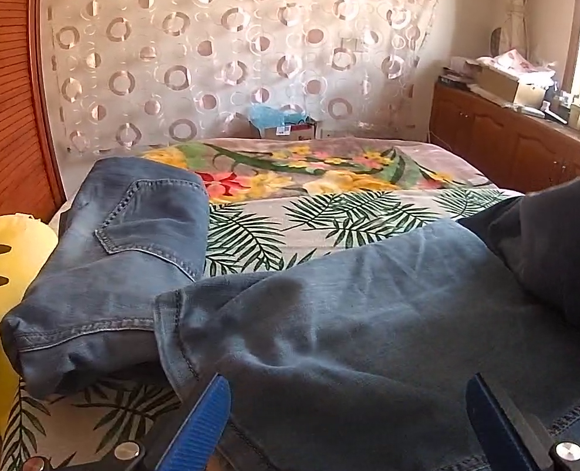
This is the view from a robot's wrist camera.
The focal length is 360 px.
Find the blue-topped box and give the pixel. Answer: x=280, y=124
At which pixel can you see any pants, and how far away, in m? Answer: x=386, y=361, 0.18 m
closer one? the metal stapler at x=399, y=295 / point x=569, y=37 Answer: no metal stapler in this image
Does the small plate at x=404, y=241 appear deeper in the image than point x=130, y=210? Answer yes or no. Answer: not in this picture
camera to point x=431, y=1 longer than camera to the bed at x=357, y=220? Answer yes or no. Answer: yes
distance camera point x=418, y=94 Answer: roughly 2.03 m
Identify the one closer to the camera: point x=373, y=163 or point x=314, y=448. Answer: point x=314, y=448
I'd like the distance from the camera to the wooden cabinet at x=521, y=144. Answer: roughly 1.44 m
